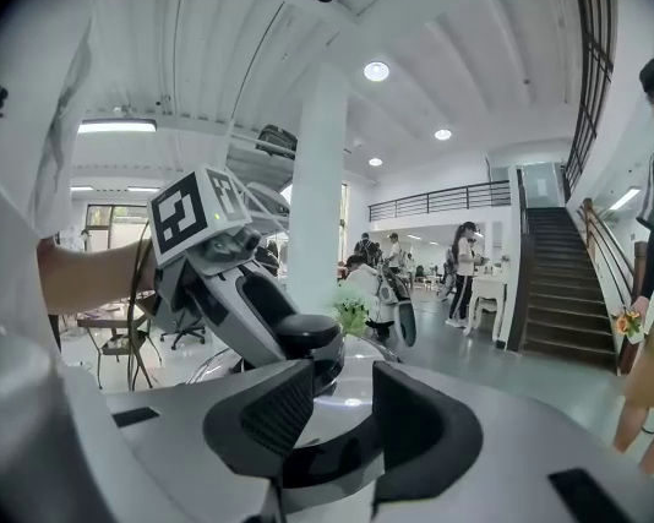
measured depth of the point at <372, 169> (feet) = 24
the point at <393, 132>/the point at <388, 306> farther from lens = point at <393, 132>
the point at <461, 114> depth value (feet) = 14
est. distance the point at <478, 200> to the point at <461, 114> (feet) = 10
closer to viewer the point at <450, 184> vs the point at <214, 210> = point at <214, 210>
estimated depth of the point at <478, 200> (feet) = 15
